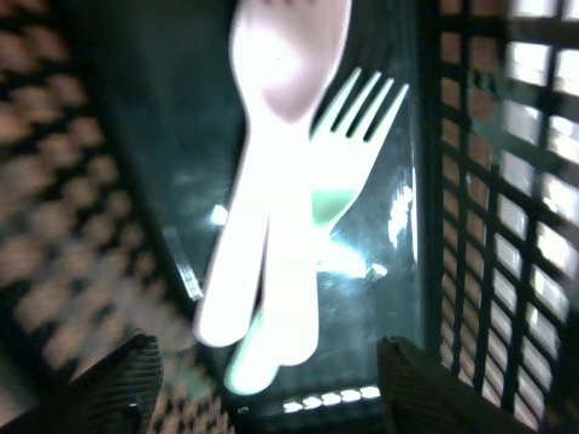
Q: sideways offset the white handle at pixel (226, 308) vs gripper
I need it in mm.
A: Roughly 16 millimetres to the left for the white handle at pixel (226, 308).
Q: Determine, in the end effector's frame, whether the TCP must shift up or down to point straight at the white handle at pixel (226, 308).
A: In the gripper's frame, the vertical direction toward the white handle at pixel (226, 308) is down.
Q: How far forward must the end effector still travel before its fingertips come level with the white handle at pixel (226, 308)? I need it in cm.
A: 6.3 centimetres ahead.
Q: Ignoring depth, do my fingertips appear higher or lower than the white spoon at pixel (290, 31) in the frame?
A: In the frame, the fingertips appear lower than the white spoon at pixel (290, 31).
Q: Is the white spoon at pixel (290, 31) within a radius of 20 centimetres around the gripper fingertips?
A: Yes
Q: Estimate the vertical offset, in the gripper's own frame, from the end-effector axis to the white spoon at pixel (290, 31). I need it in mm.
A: The up/down offset of the white spoon at pixel (290, 31) from the tool axis, in the gripper frame, is 71 millimetres up.
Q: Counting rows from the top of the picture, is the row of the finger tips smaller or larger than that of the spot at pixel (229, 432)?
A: The row number is smaller for the finger tips.
